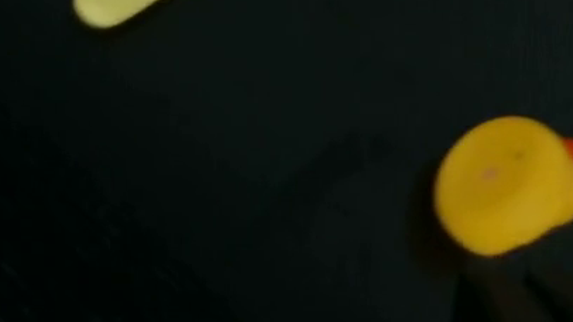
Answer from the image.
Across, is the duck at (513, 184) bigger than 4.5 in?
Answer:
no
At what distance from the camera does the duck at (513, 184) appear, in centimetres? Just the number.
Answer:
29.9
